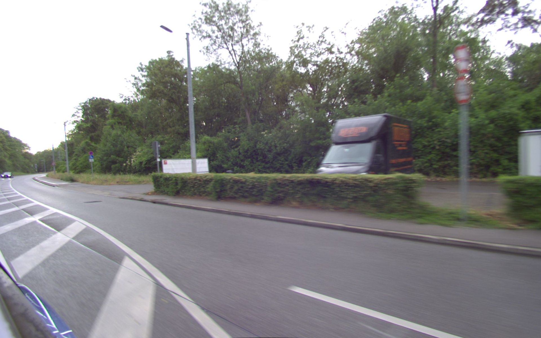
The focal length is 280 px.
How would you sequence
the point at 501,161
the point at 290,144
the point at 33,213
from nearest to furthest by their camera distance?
the point at 33,213 → the point at 501,161 → the point at 290,144

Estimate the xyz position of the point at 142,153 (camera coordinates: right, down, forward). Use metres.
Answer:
(-15.67, -1.77, 35.71)

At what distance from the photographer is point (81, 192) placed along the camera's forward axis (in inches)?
859

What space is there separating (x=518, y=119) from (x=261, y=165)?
1827 cm

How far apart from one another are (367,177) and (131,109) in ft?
185

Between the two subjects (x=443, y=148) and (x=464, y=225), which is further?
(x=443, y=148)

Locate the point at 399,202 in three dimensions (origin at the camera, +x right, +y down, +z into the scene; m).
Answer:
(3.42, 0.87, 7.22)

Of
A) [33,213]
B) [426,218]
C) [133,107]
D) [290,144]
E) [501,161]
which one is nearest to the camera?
[426,218]

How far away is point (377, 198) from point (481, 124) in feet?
40.1

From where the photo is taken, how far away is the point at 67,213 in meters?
10.3

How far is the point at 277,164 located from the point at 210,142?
7.13m

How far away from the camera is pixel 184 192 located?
45.3 ft

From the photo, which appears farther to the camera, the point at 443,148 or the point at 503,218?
the point at 443,148

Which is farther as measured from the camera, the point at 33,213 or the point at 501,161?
the point at 501,161

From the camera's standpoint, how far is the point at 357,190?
792cm

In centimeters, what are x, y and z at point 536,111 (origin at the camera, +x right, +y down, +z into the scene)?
(1432, -290, 1493)

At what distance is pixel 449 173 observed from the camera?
17214mm

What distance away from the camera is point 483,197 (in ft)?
32.2

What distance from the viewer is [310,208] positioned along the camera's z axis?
28.8ft

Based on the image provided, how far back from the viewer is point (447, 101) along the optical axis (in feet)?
62.6

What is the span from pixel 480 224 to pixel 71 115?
8691 cm

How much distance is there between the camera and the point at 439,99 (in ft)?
59.1

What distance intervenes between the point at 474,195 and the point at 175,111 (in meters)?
34.8
